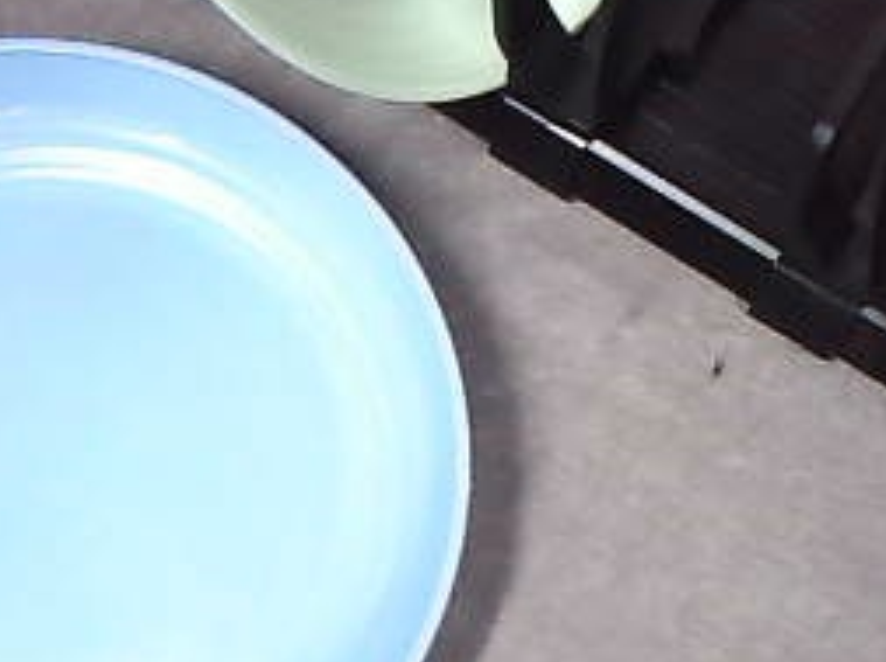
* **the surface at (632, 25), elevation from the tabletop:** 0.022 m.
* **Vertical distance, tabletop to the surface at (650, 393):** 0.000 m.
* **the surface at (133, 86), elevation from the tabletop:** 0.027 m.
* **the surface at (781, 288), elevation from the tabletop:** 0.016 m.
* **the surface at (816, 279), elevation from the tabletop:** 0.022 m.
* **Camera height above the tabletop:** 0.366 m.
